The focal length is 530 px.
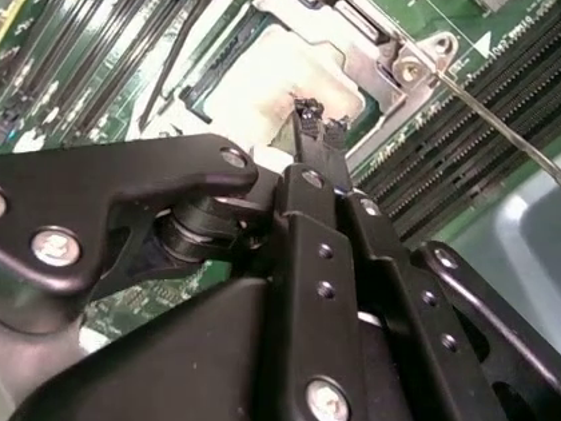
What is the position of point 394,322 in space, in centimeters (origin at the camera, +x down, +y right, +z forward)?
(2.0, 2.0, 9.5)

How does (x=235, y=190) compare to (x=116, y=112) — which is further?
(x=116, y=112)

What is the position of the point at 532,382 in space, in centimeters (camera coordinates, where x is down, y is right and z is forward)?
(3.2, 4.7, 10.1)

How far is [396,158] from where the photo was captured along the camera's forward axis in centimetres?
19.1

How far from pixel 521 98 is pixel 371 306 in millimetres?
110

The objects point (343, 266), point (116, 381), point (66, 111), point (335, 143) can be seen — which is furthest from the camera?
point (66, 111)

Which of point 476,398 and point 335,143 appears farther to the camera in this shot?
point 335,143

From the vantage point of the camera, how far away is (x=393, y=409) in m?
0.081

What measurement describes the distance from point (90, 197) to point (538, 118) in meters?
0.157

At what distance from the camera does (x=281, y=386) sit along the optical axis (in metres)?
0.066

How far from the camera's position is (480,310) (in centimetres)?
11.1

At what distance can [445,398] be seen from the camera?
0.252 ft

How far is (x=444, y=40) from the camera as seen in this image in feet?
0.551

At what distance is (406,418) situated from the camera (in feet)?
0.263

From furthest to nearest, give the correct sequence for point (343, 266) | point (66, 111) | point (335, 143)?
point (66, 111) > point (335, 143) > point (343, 266)

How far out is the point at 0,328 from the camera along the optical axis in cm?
7.0

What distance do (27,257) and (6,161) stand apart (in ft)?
0.068

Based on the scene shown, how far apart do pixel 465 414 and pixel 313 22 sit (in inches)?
4.69

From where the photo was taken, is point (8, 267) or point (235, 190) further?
point (235, 190)

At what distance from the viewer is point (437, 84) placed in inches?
6.83

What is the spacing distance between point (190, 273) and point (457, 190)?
0.400 feet

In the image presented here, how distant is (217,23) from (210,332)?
11.3 centimetres

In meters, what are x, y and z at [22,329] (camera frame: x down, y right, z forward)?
(0.016, -0.034, 0.070)
